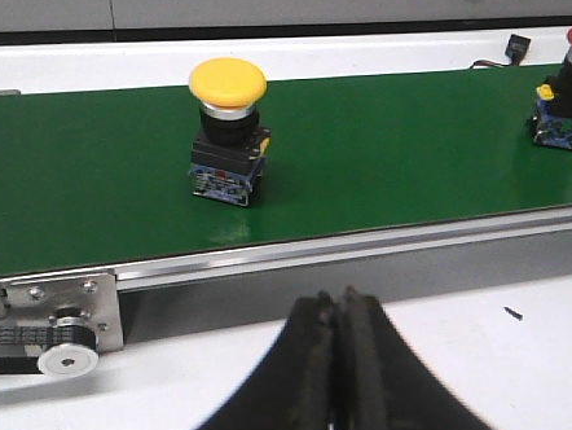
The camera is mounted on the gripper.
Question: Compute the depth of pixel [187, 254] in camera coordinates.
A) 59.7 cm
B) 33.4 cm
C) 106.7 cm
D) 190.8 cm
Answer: B)

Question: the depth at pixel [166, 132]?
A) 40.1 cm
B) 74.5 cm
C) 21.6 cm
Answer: A)

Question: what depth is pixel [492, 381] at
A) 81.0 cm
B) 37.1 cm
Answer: B)

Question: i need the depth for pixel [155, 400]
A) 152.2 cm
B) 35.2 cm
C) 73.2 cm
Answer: B)

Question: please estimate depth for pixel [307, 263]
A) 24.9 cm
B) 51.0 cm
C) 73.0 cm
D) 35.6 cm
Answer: D)

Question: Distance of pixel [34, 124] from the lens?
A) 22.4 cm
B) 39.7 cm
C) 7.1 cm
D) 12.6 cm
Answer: B)

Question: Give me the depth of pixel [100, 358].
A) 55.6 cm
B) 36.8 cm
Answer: B)

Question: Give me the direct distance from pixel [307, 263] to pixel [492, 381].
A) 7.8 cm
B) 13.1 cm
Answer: B)

